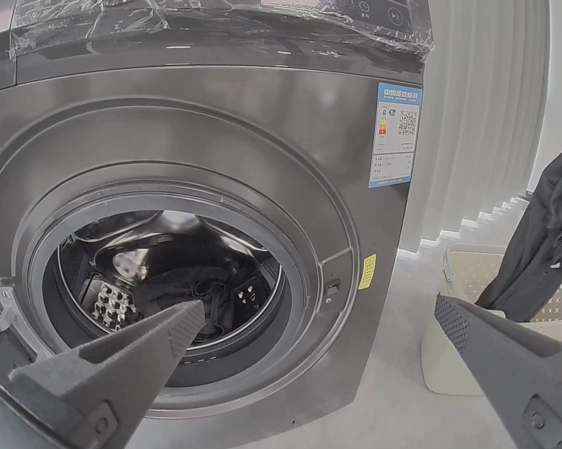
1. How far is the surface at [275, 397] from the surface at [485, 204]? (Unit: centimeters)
I get 164.6 cm.
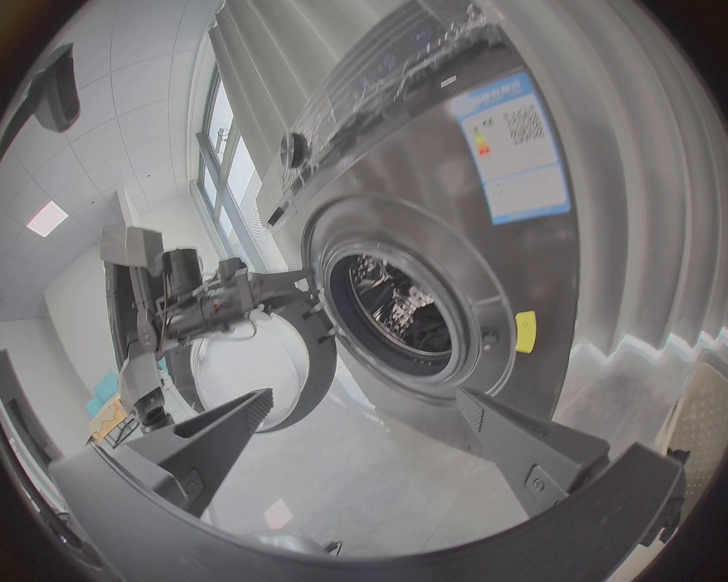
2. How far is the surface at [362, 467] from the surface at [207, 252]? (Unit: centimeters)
I get 405.2 cm.
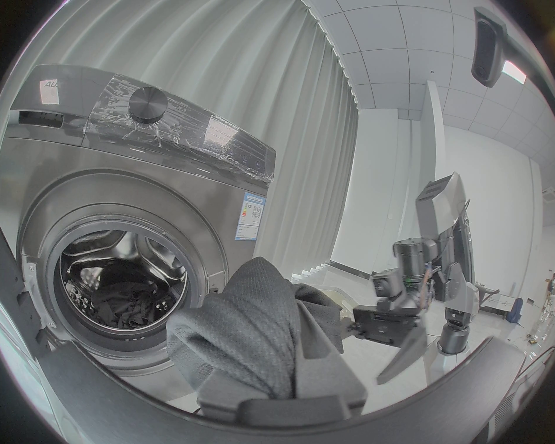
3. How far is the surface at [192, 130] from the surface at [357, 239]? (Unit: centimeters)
I get 256.4 cm.
